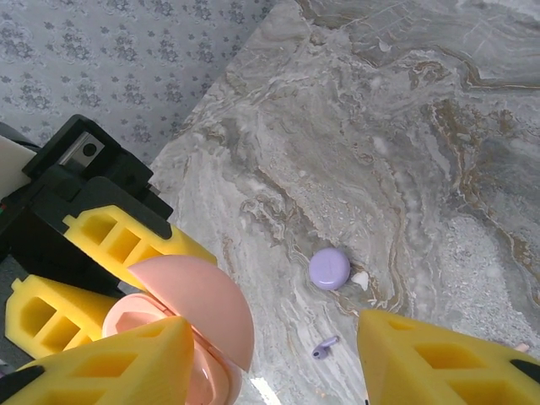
With y pointing up, when moving the mouse from the round purple disc located at (x=329, y=268) to the lilac earbud located at (x=323, y=347), is the vertical offset negative or positive? -> Negative
Suppose the lilac earbud located at (x=323, y=347) were carried across to the other side of the gripper. Would the gripper then be to the left of it, as the camera sees it? -> No
If the left side of the image is trimmed away right up to the gripper, is the lilac earbud located at (x=323, y=347) removed? -> No
